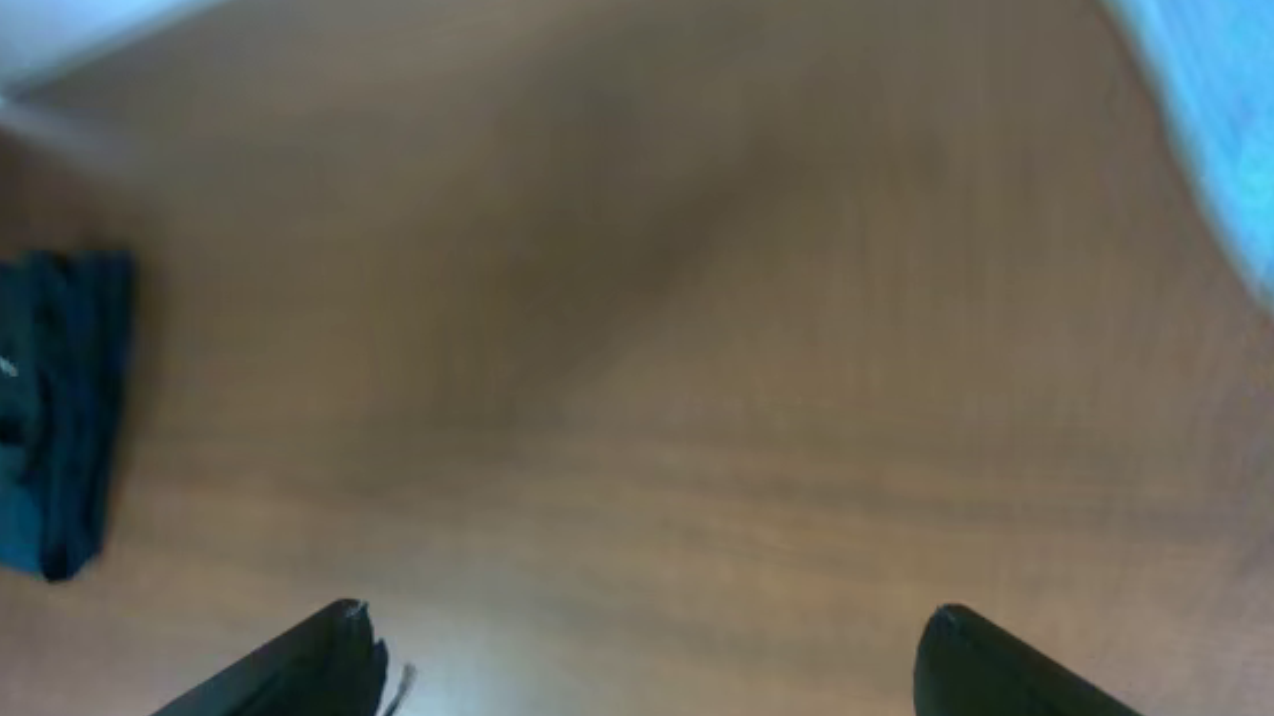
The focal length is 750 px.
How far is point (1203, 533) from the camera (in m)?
0.24
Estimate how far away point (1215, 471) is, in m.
0.24
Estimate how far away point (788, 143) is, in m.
0.34
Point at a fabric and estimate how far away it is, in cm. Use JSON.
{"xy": [1259, 28], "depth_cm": 25.2}
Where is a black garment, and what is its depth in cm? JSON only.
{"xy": [24, 372], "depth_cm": 55.3}
